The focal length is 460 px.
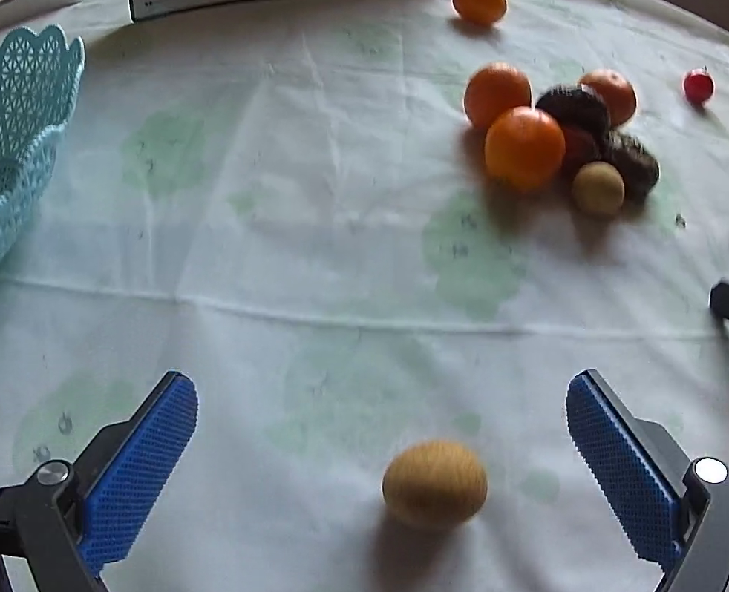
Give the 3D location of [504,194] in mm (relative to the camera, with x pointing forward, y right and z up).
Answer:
(200, 65, 46)

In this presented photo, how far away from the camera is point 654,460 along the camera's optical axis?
0.230 feet

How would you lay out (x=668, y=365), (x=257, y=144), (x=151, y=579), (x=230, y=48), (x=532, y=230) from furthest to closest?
(x=230, y=48), (x=257, y=144), (x=532, y=230), (x=668, y=365), (x=151, y=579)

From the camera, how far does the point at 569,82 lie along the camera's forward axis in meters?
0.27

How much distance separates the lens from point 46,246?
16.9 cm

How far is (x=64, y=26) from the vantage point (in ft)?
1.00

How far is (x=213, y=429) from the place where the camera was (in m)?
0.14

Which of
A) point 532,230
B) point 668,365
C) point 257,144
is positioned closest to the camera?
point 668,365

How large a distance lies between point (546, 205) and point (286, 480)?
16.1 cm

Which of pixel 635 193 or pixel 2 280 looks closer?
pixel 2 280

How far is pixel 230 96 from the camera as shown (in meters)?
0.23

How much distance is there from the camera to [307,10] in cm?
30.9

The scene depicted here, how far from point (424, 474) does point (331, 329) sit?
66 mm

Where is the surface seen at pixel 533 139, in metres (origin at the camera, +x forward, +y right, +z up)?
(0.181, 0.074, 0.067)

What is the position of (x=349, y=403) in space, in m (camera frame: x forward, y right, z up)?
(0.145, -0.005, -0.035)

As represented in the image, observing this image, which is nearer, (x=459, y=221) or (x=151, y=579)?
(x=151, y=579)

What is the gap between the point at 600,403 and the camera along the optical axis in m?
0.09

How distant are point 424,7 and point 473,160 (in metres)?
0.21

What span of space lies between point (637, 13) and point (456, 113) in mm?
393

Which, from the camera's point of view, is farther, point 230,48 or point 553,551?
point 230,48

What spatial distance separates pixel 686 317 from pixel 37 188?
275mm

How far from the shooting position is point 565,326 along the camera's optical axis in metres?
0.16

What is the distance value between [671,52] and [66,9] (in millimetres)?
644
